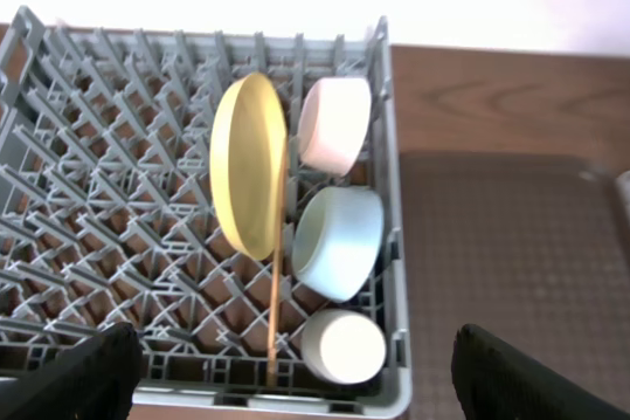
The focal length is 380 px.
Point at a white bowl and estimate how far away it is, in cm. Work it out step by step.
Pixel: (332, 123)
Edges: (322, 171), (345, 76)
Span in pixels = √((345 - 322)² + (171 - 76)²) = 98 px
Real span ≈ 10.6 cm
Depth = focal length × real span / span in pixels = 380 × 10.6 / 98 = 41.1 cm
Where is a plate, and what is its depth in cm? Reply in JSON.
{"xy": [248, 164], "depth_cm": 38.6}
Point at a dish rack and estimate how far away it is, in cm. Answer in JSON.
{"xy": [54, 200], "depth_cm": 47.9}
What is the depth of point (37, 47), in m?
0.52
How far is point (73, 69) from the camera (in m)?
0.56
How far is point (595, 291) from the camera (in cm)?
44.0
